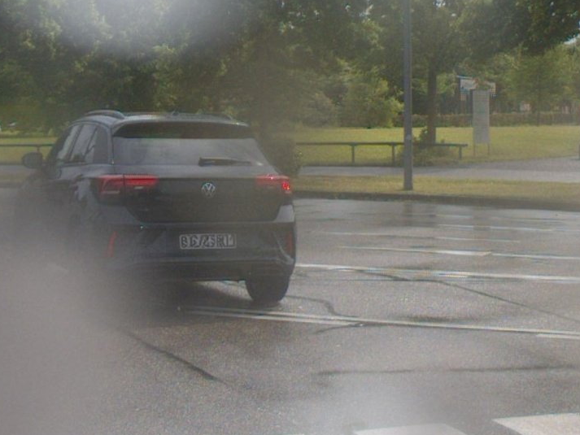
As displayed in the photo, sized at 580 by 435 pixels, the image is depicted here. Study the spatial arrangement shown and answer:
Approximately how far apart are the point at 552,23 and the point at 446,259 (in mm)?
13351

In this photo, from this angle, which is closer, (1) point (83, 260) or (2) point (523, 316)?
(1) point (83, 260)

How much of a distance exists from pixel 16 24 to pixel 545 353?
100 ft

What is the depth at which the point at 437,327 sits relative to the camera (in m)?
9.76

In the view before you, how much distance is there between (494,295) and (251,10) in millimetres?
20360

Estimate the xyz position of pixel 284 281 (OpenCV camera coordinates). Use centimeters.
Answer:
(-5, 47, 1029)

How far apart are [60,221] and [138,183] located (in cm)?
63

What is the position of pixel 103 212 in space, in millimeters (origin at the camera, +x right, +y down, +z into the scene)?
(-1373, -34, 9658)

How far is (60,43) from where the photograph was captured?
126 ft

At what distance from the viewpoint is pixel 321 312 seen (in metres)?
10.3

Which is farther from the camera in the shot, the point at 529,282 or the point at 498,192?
the point at 498,192

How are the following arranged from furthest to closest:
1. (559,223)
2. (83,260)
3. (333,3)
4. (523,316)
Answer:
(333,3) > (559,223) > (523,316) > (83,260)

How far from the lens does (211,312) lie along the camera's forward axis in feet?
33.7

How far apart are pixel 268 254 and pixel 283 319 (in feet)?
1.58

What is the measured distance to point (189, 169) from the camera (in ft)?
32.2

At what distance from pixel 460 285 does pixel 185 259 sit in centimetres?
365

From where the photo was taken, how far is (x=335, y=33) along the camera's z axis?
31.4m

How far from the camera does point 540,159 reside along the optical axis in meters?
39.4

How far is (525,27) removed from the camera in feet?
92.7

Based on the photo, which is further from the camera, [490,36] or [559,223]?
[490,36]

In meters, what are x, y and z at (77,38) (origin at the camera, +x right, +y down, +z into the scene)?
(-6.19, -4.95, 37.88)

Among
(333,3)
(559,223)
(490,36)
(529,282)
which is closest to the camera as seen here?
(529,282)

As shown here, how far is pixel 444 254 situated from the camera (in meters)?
15.4
